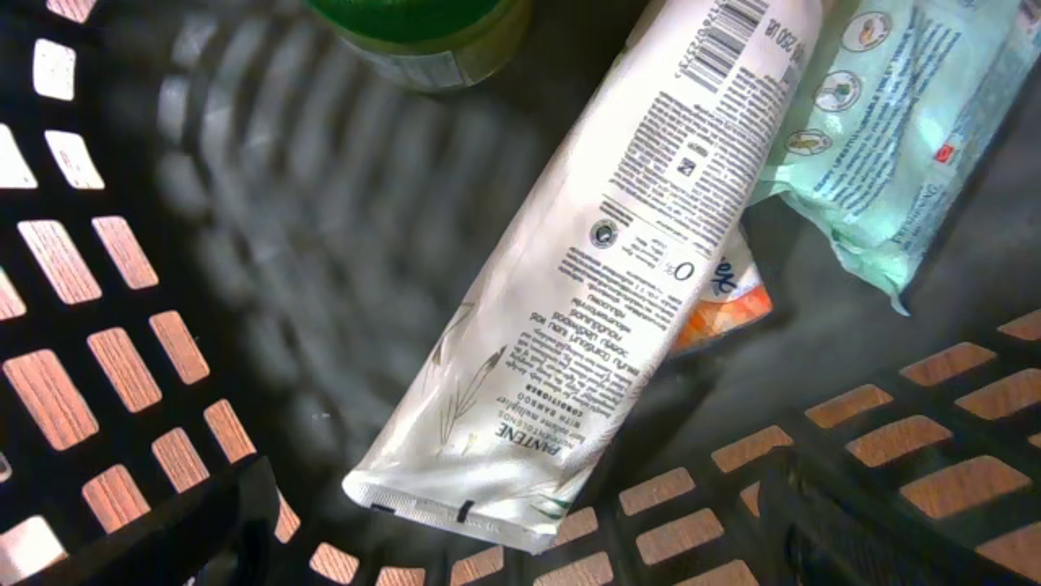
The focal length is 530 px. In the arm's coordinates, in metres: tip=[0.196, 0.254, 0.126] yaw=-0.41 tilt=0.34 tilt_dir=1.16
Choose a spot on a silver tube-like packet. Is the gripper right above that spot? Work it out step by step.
Silver tube-like packet: pixel (550, 349)
Where the gripper would land: (519, 392)
Offset right in the picture ≈ 0.009 m
Offset up in the picture ≈ 0.013 m
Picture right, in the arm's axes = (cos(yaw), sin(yaw)) = (cos(-0.41), sin(-0.41)) = (0.917, -0.399)
Picture up, in the arm's axes = (-sin(yaw), cos(yaw)) = (0.399, 0.917)
Move = offset right × picture right + offset up × picture up = 0.009 × (0.917, -0.399) + 0.013 × (0.399, 0.917) = (0.013, 0.008) m
Target = tip + move = (0.196, 0.254) + (0.013, 0.008) = (0.209, 0.262) m
Length of the move = √(0.013² + 0.008²) = 0.015 m
Lined up (within 0.02 m)? 0.015 < 0.02, so yes
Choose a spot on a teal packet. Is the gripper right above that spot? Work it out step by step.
Teal packet: pixel (919, 65)
Where the gripper would land: (519, 392)
Offset right in the picture ≈ 0.116 m
Offset up in the picture ≈ 0.094 m
Picture right, in the arm's axes = (cos(yaw), sin(yaw)) = (cos(-0.41), sin(-0.41)) = (0.917, -0.399)
Picture up, in the arm's axes = (-sin(yaw), cos(yaw)) = (0.399, 0.917)
Move = offset right × picture right + offset up × picture up = 0.116 × (0.917, -0.399) + 0.094 × (0.399, 0.917) = (0.144, 0.040) m
Target = tip + move = (0.196, 0.254) + (0.144, 0.040) = (0.340, 0.294) m
Length of the move = √(0.144² + 0.040²) = 0.149 m
Lined up (within 0.02 m)? 0.149 ≥ 0.02, so no
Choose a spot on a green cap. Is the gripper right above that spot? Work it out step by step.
Green cap: pixel (439, 23)
Where the gripper would land: (519, 392)
Offset right in the picture ≈ -0.020 m
Offset up in the picture ≈ 0.095 m
Picture right, in the arm's axes = (cos(yaw), sin(yaw)) = (cos(-0.41), sin(-0.41)) = (0.917, -0.399)
Picture up, in the arm's axes = (-sin(yaw), cos(yaw)) = (0.399, 0.917)
Move = offset right × picture right + offset up × picture up = -0.020 × (0.917, -0.399) + 0.095 × (0.399, 0.917) = (0.020, 0.095) m
Target = tip + move = (0.196, 0.254) + (0.020, 0.095) = (0.216, 0.349) m
Length of the move = √(0.020² + 0.095²) = 0.097 m
Lined up (within 0.02 m)? 0.097 ≥ 0.02, so no
